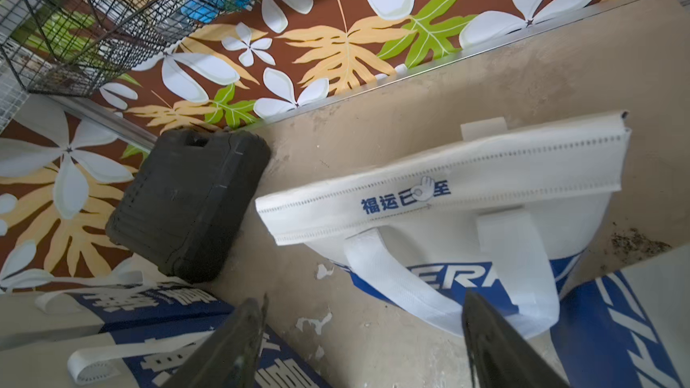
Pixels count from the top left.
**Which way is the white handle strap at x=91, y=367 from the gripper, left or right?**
left

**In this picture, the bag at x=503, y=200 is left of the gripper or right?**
right

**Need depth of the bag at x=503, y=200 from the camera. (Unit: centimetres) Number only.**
14.2

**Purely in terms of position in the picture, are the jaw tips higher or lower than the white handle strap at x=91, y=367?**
higher

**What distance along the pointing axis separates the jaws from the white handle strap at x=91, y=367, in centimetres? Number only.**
5.9

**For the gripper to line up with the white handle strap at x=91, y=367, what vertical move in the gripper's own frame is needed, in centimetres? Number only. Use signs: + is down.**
14.8

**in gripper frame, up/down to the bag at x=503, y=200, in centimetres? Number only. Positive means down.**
-0.6

